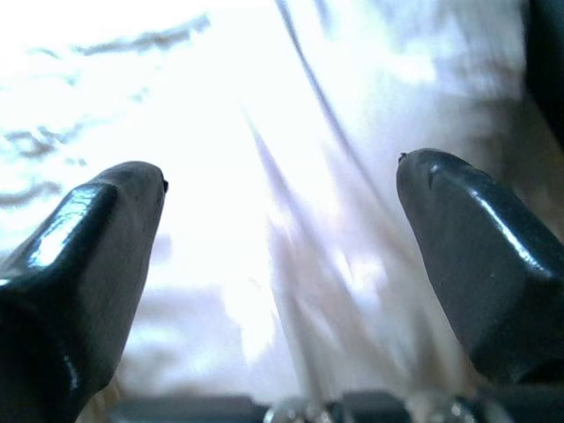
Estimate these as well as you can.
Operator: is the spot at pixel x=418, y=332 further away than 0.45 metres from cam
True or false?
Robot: False.
